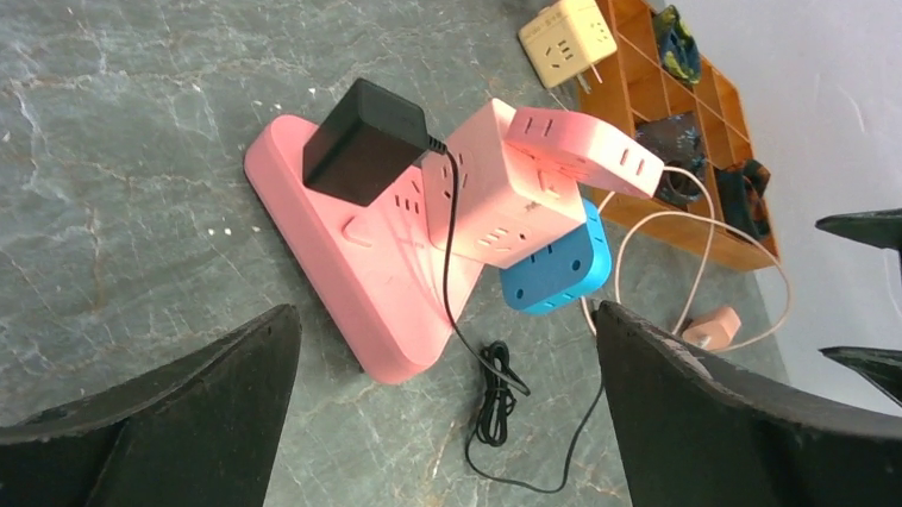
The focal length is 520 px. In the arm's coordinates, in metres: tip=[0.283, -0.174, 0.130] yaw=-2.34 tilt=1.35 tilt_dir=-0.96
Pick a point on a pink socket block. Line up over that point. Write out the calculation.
Pink socket block: pixel (369, 258)
Going straight down, the gripper lands at: (277, 372)
Gap right in the picture ~ 0.019 m
Gap up in the picture ~ 0.048 m
Picture right, in the arm's axes = (cos(yaw), sin(yaw)) = (cos(-2.34), sin(-2.34)) = (-0.696, -0.718)
Picture up, in the arm's axes = (-sin(yaw), cos(yaw)) = (0.718, -0.696)
Move = gap right * picture right + gap up * picture up = 0.019 * (-0.696, -0.718) + 0.048 * (0.718, -0.696) = (0.021, -0.047) m
Goal = tip + move = (0.283, -0.174) + (0.021, -0.047) = (0.304, -0.221) m
Length of the move = sqrt(0.021**2 + (-0.047)**2) = 0.051 m
Already lined up (within 0.02 m)? 0.051 >= 0.02, so no
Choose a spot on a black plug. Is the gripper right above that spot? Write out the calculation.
Black plug: pixel (369, 139)
Going straight down, the gripper lands at: (277, 372)
Gap right in the picture ~ -0.006 m (as if seen from straight overhead; perspective puts the point's pixel right of the landing spot)
Gap up in the picture ~ 0.080 m
Picture right, in the arm's axes = (cos(yaw), sin(yaw)) = (cos(-2.34), sin(-2.34)) = (-0.696, -0.718)
Picture up, in the arm's axes = (-sin(yaw), cos(yaw)) = (0.718, -0.696)
Move = gap right * picture right + gap up * picture up = -0.006 * (-0.696, -0.718) + 0.080 * (0.718, -0.696) = (0.062, -0.051) m
Goal = tip + move = (0.283, -0.174) + (0.062, -0.051) = (0.345, -0.225) m
Length of the move = sqrt(0.062**2 + (-0.051)**2) = 0.080 m
Lined up (within 0.02 m)? 0.080 >= 0.02, so no
